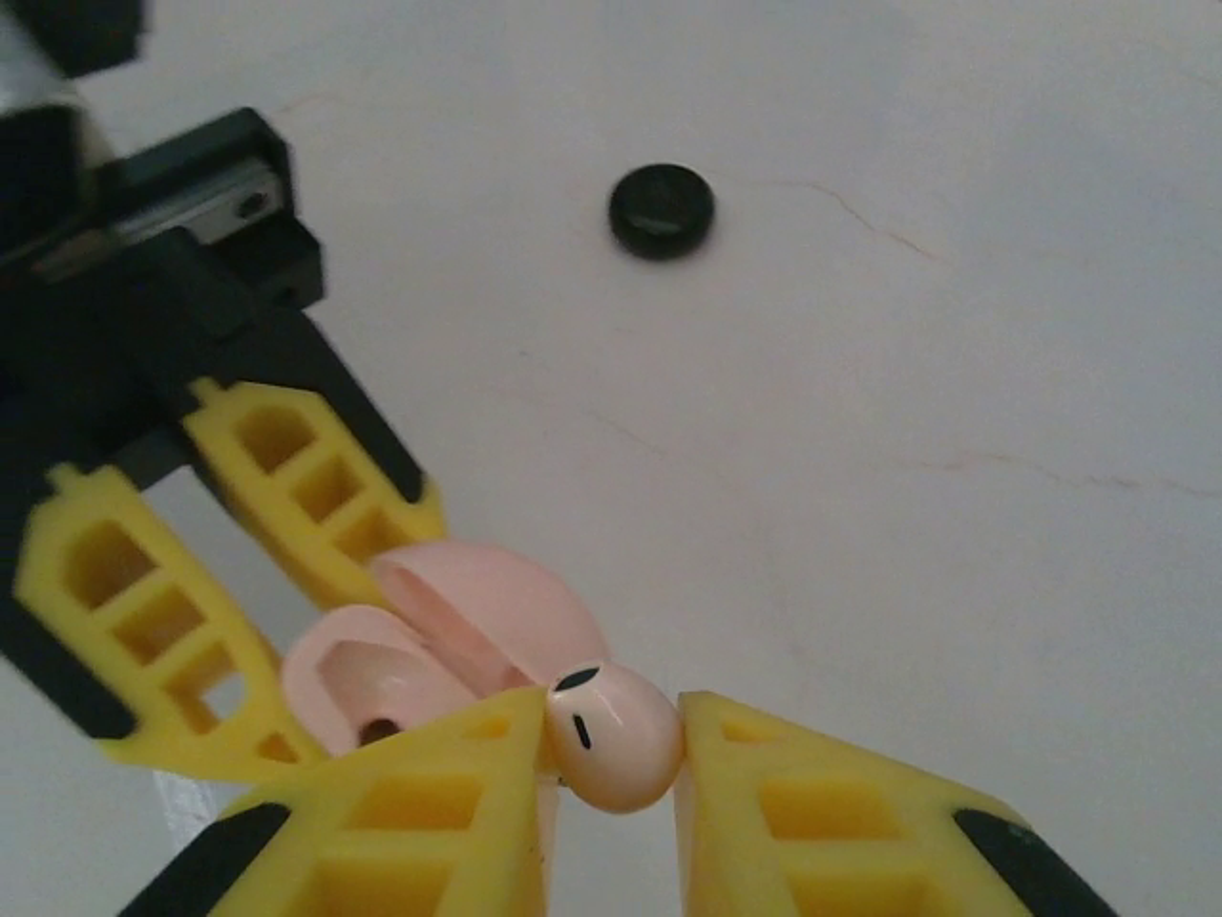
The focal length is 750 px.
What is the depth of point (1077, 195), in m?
0.35
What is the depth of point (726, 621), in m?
0.26
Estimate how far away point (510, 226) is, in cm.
35.2
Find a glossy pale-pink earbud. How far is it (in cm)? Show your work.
Location: (613, 726)
Edge pixels: (596, 663), (637, 808)
Apparent size = √((637 - 596)² + (808 - 663)²) = 151 px
Actual size ≈ 1.5 cm
Distance = focal length · actual size / apparent size = 750 · 1.5 / 151 = 7.5 cm
